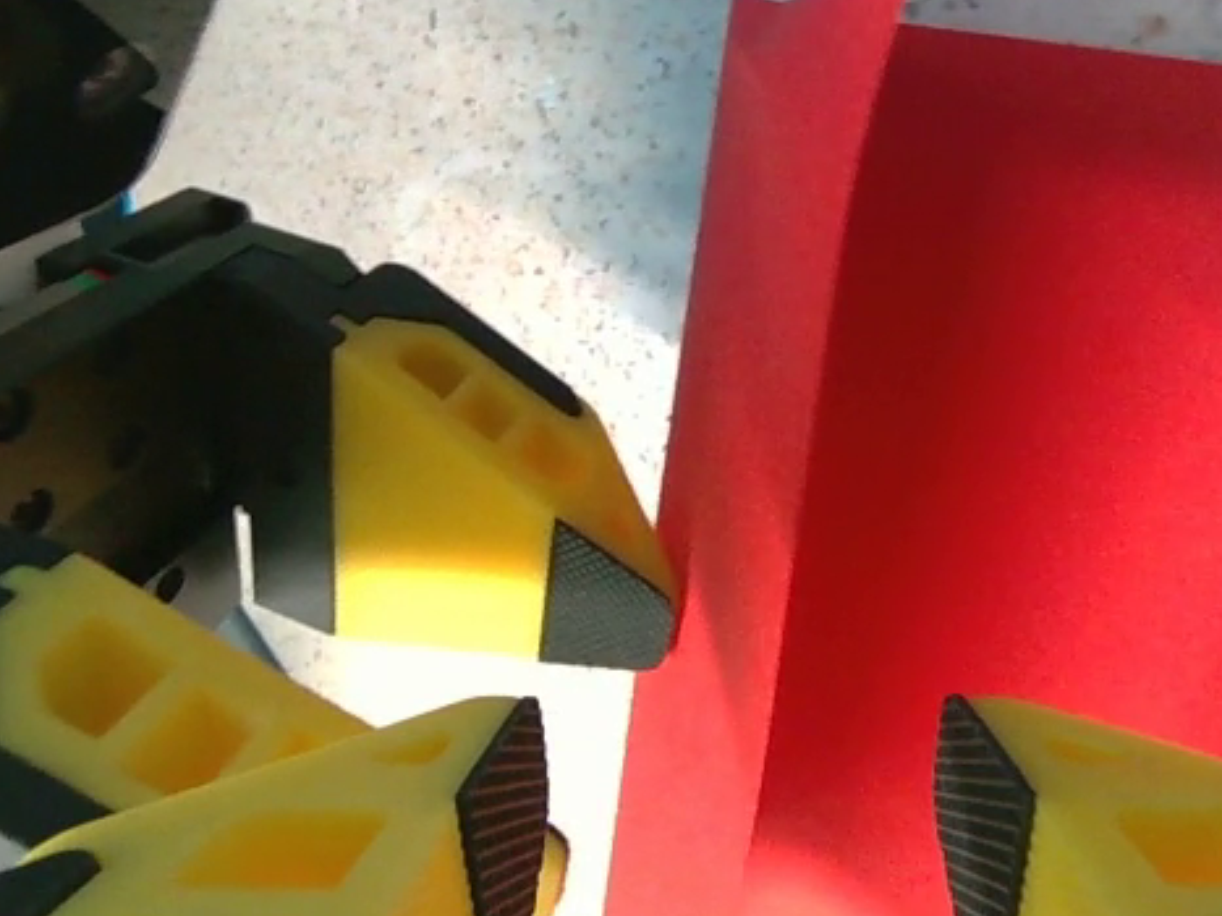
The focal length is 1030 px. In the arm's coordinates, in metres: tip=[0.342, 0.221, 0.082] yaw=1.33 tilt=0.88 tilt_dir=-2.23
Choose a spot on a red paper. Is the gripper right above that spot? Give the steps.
Red paper: at (1084, 357)
Going straight down, the gripper lands at: (1127, 569)
Gap right in the picture ≈ -0.007 m
Gap up in the picture ≈ 0.028 m
Picture right, in the arm's axes = (cos(yaw), sin(yaw)) = (cos(1.33), sin(1.33)) = (0.238, 0.971)
Picture up, in the arm's axes = (-sin(yaw), cos(yaw)) = (-0.971, 0.238)
Move = gap right × picture right + gap up × picture up = -0.007 × (0.238, 0.971) + 0.028 × (-0.971, 0.238) = (-0.029, 0.000) m
Goal = tip + move = (0.342, 0.221) + (-0.029, 0.000) = (0.313, 0.221) m
Length of the move = √((-0.029)² + 0.000²) = 0.029 m
Lined up (within 0.02 m)? 0.029 ≥ 0.02, so no
